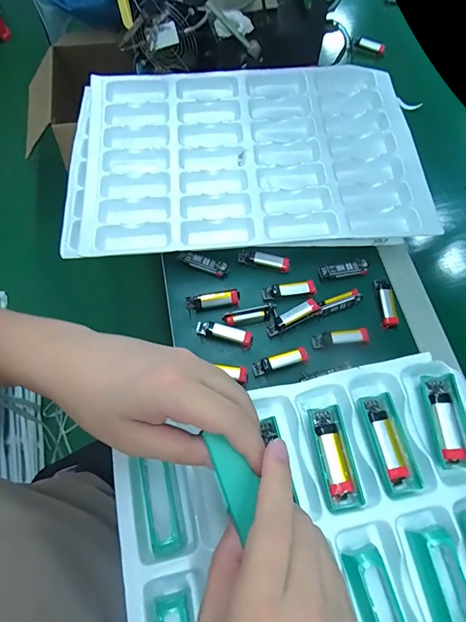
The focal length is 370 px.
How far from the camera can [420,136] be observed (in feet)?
2.034

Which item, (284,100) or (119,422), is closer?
(119,422)

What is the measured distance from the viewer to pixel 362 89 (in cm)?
58.7

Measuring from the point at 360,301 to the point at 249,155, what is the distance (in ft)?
0.856

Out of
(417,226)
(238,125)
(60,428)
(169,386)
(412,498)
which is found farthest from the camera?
(60,428)

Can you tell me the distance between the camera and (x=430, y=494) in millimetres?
304

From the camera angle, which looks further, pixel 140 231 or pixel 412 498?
pixel 140 231

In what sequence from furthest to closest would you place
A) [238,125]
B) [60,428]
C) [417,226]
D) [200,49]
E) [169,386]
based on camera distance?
[60,428] > [200,49] > [238,125] > [417,226] > [169,386]

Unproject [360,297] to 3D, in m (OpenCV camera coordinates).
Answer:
(0.164, -0.017, 0.479)

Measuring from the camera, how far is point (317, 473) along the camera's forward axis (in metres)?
0.309

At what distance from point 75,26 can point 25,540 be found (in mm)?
1754

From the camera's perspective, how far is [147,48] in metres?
0.566

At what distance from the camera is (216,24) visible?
23.59 inches

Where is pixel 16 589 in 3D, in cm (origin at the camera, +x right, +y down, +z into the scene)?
(-13.1, 16.8, 22.6)

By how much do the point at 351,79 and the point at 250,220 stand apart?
0.314m

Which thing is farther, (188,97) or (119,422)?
(188,97)

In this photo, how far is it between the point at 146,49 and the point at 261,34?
0.627 ft

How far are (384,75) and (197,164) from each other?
0.343 m

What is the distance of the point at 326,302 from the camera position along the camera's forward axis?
47.4 centimetres

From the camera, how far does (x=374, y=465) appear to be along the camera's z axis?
12.26 inches

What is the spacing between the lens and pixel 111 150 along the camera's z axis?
0.548 m

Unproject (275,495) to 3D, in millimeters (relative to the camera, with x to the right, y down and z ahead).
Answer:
(22, 96, 195)

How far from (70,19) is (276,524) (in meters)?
1.787
